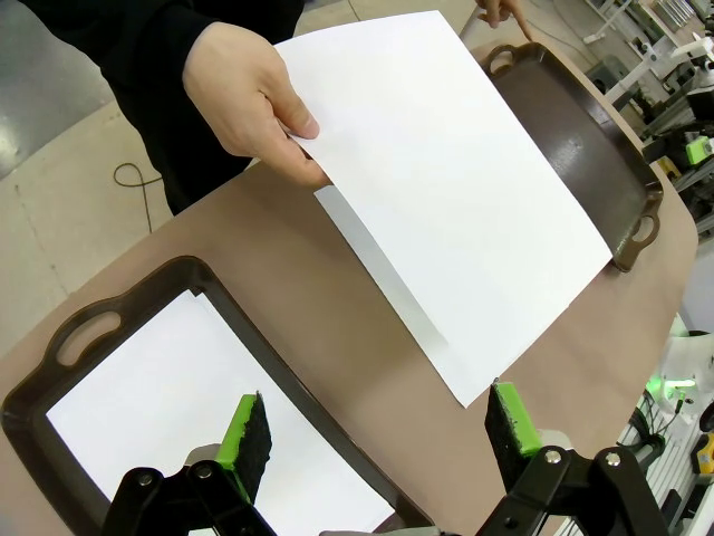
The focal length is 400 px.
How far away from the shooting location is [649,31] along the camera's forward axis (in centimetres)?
282.4

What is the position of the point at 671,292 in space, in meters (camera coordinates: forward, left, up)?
(0.574, -0.574, -0.036)

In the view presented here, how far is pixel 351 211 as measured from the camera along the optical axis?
0.46 metres

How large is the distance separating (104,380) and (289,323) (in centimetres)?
20.0

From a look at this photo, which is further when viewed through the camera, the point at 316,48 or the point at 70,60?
the point at 70,60

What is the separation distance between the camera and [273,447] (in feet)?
1.17

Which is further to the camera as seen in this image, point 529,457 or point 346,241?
point 346,241

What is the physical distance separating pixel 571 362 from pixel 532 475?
466 mm

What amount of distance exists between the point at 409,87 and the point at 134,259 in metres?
0.32

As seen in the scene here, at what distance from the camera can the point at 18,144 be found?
1209mm

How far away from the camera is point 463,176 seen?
30.3 cm

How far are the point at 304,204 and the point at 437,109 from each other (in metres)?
0.19

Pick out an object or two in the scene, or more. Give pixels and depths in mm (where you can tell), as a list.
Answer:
- tray (152, 295): 361 mm
- held sheet (446, 190)

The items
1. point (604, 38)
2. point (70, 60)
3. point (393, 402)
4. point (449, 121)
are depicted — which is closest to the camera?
point (449, 121)

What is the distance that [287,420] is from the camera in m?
0.37

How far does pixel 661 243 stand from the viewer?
0.60 metres

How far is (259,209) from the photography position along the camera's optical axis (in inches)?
16.93

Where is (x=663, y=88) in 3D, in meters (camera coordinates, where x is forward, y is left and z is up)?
(2.663, -2.846, 1.693)
